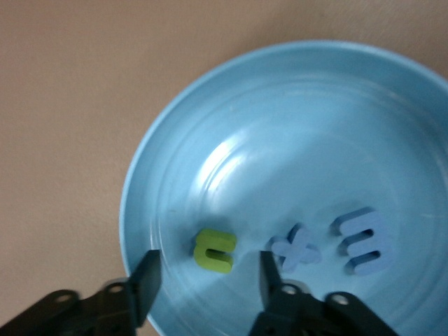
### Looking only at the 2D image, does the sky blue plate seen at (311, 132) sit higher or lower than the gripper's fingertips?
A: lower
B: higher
B

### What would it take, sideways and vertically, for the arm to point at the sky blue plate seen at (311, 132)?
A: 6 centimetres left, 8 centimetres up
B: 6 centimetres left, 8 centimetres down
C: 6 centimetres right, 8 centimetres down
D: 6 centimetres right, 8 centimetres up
D

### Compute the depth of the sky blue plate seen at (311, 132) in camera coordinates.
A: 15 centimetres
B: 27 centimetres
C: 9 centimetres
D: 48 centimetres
A

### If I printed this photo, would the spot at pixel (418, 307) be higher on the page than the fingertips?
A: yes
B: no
B

